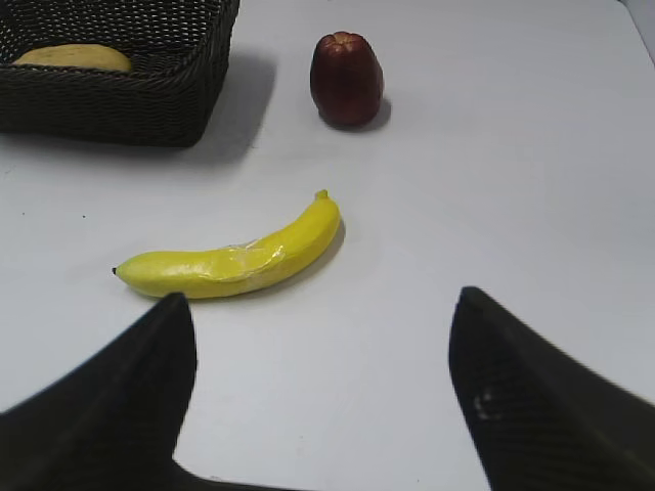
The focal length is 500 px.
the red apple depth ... 451 mm
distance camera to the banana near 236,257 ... 365 mm
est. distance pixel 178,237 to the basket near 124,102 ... 123 mm
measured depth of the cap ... no cap in this image
